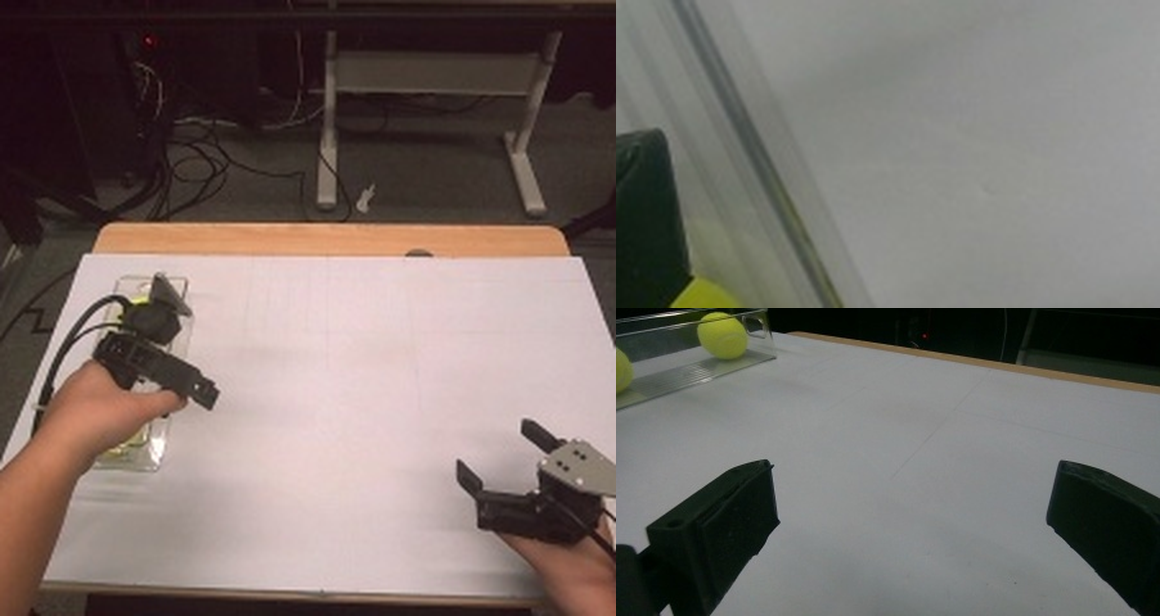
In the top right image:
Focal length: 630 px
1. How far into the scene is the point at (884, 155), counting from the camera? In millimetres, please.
The depth is 193 mm.
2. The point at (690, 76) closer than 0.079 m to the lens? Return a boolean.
False
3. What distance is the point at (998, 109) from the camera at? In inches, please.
Roughly 7.6 in from the viewpoint.
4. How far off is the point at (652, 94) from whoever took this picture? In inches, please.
About 7.4 in.
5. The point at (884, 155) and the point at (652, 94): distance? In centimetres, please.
Looks like 6.7 cm.
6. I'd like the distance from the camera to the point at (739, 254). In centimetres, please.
Roughly 19.2 cm from the viewpoint.
